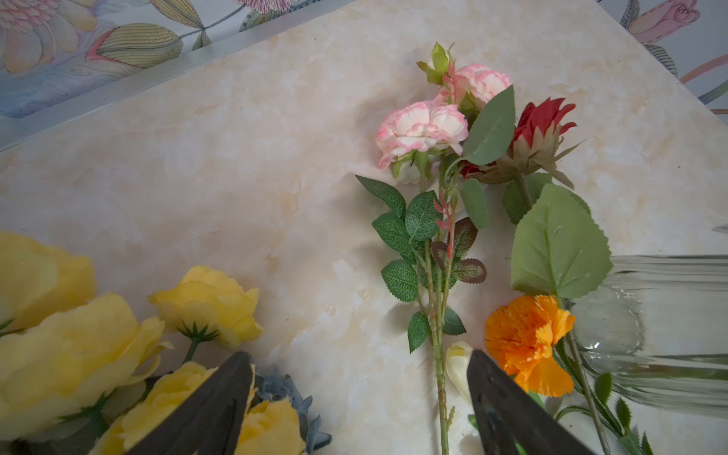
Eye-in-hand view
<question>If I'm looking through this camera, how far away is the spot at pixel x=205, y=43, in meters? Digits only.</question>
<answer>0.263</answer>
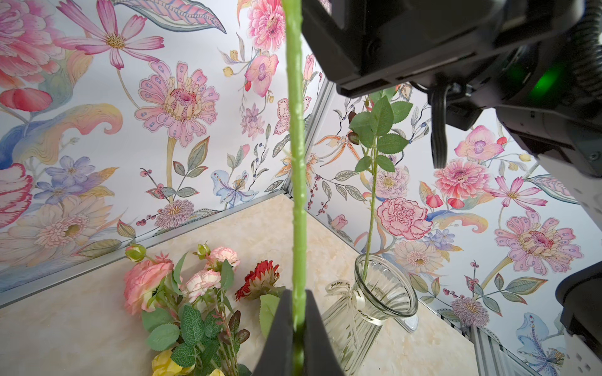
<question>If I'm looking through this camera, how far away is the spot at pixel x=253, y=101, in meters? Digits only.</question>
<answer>0.523</answer>
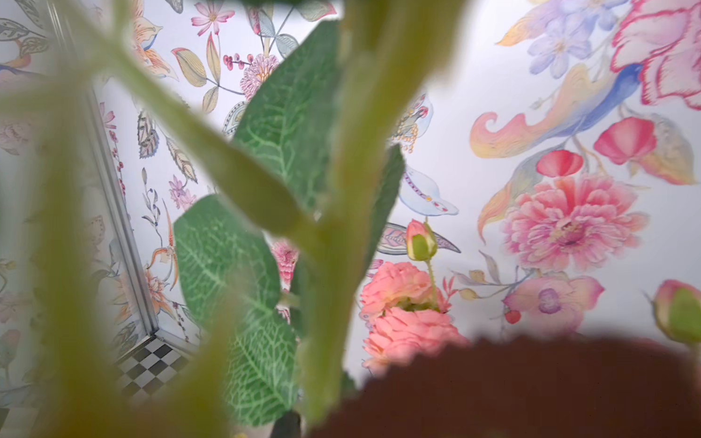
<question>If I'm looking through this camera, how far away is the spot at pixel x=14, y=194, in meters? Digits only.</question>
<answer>0.547</answer>
